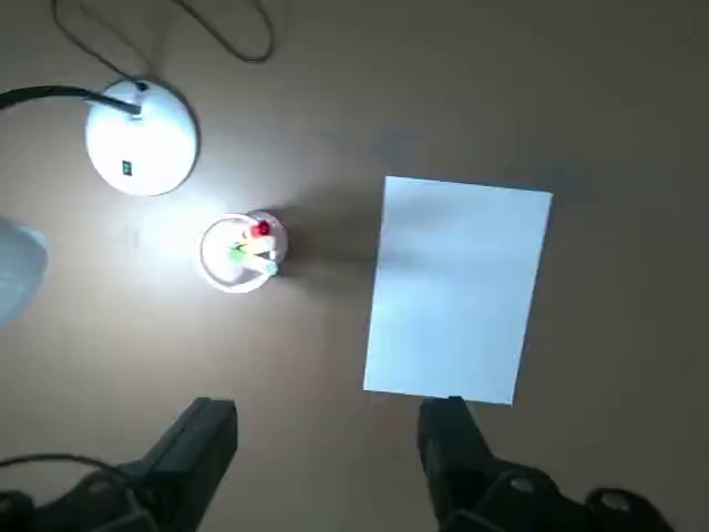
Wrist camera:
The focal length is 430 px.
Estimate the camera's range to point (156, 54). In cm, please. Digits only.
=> 51.9
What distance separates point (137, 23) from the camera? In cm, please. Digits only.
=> 51.2
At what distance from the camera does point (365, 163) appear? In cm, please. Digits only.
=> 54.1
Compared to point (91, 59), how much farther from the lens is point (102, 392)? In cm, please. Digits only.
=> 9.5
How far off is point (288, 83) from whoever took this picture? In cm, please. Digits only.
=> 52.3
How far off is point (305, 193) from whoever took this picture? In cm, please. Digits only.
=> 55.1
